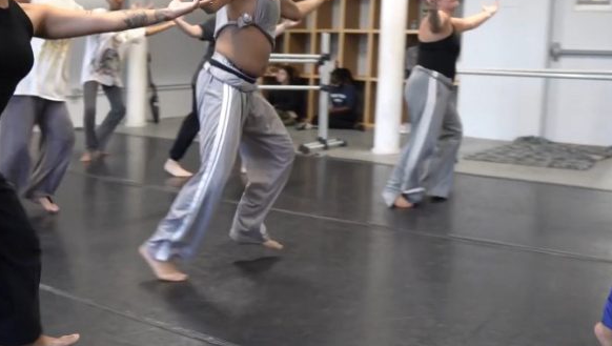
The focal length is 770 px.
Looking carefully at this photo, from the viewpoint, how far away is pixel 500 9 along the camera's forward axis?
8092 millimetres

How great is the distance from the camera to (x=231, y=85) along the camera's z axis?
3152 mm

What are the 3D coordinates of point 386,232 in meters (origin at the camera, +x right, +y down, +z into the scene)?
(0.42, 0.31, 4.05)

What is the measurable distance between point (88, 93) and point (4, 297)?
162 inches

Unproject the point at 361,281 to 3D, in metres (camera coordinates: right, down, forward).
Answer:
(0.23, 0.44, 3.21)

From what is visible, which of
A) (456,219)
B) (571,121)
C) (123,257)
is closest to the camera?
(123,257)

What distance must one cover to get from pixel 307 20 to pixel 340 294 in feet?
23.5

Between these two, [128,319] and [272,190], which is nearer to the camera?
[128,319]

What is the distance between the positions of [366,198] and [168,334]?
2604 mm

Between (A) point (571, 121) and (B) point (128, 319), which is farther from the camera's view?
(A) point (571, 121)

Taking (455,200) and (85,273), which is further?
(455,200)

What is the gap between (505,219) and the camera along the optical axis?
448 centimetres

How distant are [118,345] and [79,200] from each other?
92.3 inches

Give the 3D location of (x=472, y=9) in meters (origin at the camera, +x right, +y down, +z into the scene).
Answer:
(1.80, -1.76, 8.27)

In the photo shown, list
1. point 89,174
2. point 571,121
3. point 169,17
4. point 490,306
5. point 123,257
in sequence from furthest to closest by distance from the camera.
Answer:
point 571,121, point 89,174, point 123,257, point 490,306, point 169,17

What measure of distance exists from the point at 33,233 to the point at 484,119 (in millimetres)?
6695

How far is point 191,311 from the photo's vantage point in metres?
2.79

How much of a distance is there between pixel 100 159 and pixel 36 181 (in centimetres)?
194

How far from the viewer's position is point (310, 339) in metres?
2.55

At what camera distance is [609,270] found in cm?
344

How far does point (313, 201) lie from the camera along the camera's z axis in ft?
15.9

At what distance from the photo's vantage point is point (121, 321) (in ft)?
8.76

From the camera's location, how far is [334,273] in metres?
3.30
